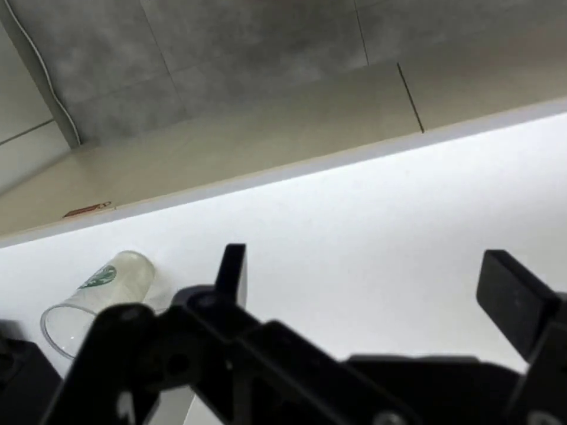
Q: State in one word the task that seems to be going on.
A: grasping
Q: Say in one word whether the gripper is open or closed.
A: open
Q: From the camera's point of view, is pixel 463,68 or pixel 153,360 farther away?
A: pixel 463,68
Q: Let me know the depth of pixel 68,56. No need to be exact. Write numbers in words.
A: one hundred forty-nine centimetres
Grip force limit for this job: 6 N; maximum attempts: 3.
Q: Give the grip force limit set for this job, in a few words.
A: 6 N
Q: How far does the cup at 110,283 lie from the point of view of this shot? No need to be exact. Write numbers in words.
A: fifty-four centimetres
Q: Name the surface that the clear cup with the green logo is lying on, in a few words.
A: a white tabletop
Q: I want to know how far pixel 357,65 is from the camera. No need to be exact. Write numbers in words.
A: one hundred thirty-five centimetres
